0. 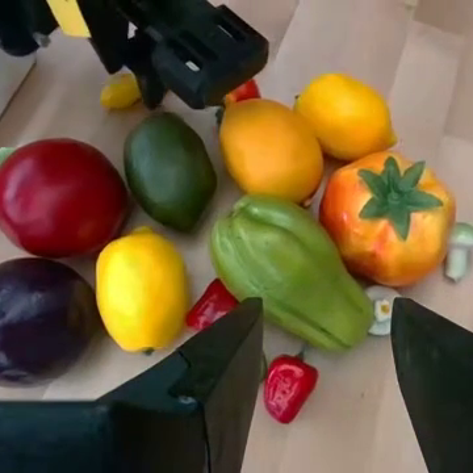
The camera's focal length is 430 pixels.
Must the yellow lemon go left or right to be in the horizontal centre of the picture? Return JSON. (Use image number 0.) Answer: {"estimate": "left"}
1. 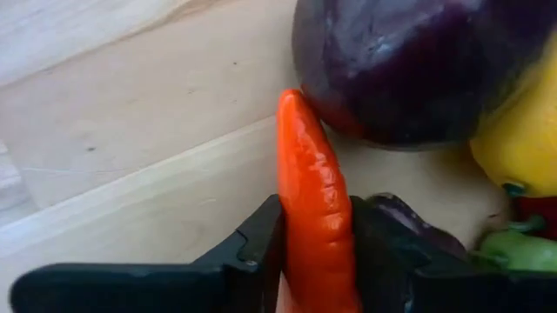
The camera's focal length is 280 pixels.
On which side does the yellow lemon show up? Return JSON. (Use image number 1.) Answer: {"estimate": "right"}
